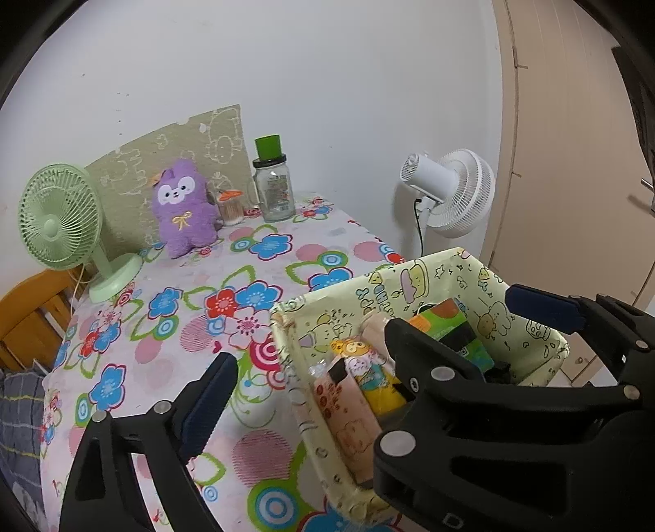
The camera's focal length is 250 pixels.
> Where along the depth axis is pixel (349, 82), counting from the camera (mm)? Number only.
516
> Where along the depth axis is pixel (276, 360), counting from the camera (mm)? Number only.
265
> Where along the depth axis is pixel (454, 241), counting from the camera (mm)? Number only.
1091
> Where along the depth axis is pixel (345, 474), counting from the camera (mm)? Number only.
103
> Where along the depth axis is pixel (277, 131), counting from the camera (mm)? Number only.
538
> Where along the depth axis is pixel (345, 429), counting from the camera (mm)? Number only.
154
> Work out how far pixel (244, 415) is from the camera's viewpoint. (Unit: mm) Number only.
215
